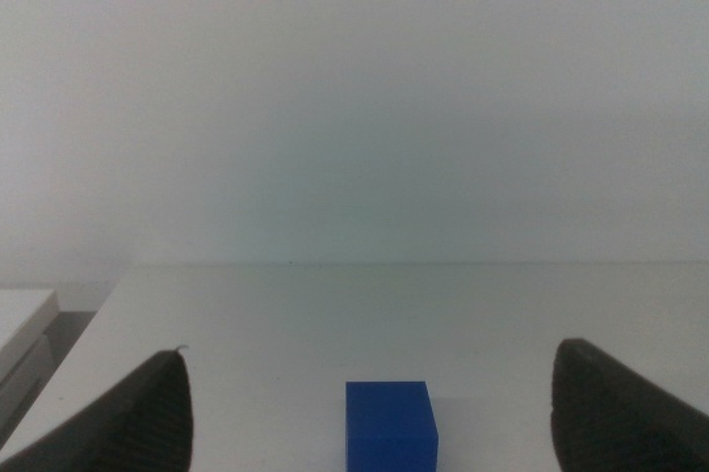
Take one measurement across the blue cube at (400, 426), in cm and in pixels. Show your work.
Physical size ~ 4.9 cm
Endpoints: (347, 426), (435, 426)
Size in the image = 435 - 347 = 88 px
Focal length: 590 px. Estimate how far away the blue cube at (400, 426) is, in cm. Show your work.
Distance from the camera = focal length * physical size / size in the image = 590 * 4.9 / 88 = 32.9 cm
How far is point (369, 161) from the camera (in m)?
0.607
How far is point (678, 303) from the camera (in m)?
0.571
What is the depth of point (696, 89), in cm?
58.2
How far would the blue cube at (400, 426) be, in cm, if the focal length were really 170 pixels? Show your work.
Distance from the camera = focal length * physical size / size in the image = 170 * 4.9 / 88 = 9.5 cm
